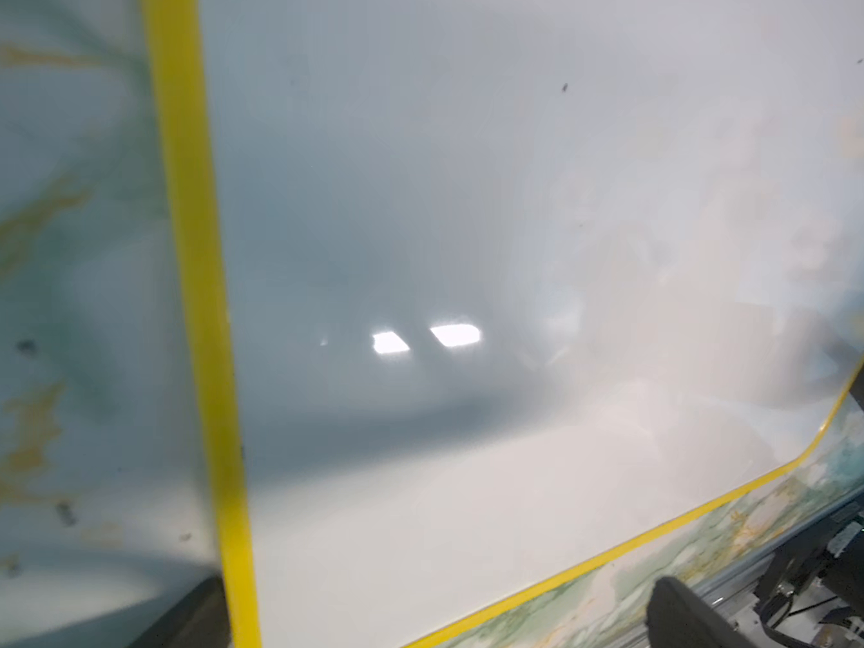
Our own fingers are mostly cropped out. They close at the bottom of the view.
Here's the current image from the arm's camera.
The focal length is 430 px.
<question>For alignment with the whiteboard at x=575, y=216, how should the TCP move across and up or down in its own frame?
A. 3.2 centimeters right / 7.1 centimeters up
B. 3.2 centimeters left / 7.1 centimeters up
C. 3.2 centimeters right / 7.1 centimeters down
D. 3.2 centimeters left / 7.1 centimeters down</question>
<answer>A</answer>
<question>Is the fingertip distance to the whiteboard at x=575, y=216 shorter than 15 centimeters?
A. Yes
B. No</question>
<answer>A</answer>
